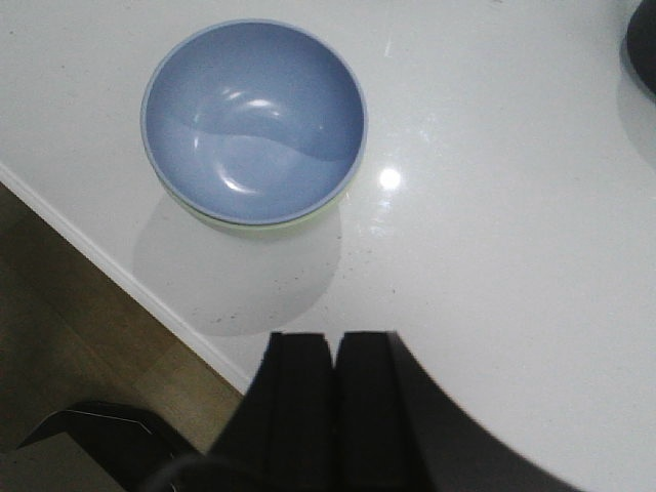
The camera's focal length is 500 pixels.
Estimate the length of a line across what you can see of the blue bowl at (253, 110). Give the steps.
Real size ≈ 13.4 cm
Edge pixels: (141, 123), (364, 123)
Size in pixels = 364 - 141 = 223 px
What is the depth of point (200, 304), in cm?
33.2
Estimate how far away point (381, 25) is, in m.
0.447
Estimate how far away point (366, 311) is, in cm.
33.4
